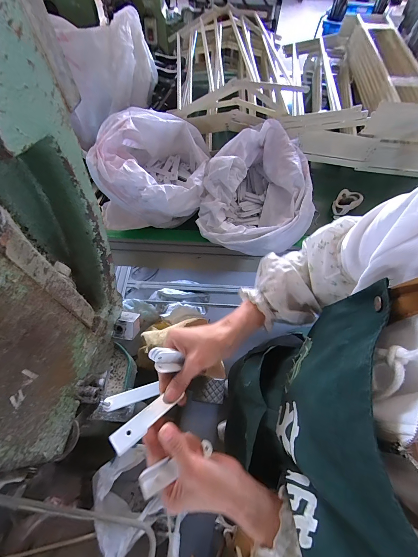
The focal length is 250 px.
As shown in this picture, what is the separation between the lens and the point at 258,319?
0.352 meters

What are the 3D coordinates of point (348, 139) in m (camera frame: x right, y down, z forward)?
(0.445, -0.445, 0.801)

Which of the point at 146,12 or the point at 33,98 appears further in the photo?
the point at 146,12

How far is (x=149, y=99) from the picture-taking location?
0.943 m

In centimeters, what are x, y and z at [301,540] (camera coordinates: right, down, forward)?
(8.3, 23.4, 22.5)

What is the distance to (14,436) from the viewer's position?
4.76 inches

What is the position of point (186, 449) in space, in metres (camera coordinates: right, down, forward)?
(-0.025, 0.189, 0.277)

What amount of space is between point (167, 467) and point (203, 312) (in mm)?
1097

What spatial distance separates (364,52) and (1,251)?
58.12 inches

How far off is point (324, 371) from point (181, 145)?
0.751 meters

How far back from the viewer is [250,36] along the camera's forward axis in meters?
1.135

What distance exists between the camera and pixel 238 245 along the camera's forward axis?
2.132 feet

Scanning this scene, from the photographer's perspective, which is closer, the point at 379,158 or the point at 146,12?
the point at 379,158

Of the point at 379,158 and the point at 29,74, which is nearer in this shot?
the point at 29,74

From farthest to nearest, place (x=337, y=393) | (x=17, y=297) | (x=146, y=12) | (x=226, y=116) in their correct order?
(x=146, y=12), (x=226, y=116), (x=337, y=393), (x=17, y=297)

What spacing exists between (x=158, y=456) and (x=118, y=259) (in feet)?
2.261

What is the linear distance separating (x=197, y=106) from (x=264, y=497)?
969 millimetres

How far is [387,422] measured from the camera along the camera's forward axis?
6.48 inches

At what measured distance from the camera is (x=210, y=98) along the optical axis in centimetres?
77.5

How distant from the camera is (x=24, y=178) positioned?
0.502 ft

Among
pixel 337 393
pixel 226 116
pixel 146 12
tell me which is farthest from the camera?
pixel 146 12

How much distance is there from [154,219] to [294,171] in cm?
40.8

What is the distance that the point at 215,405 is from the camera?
121.1cm
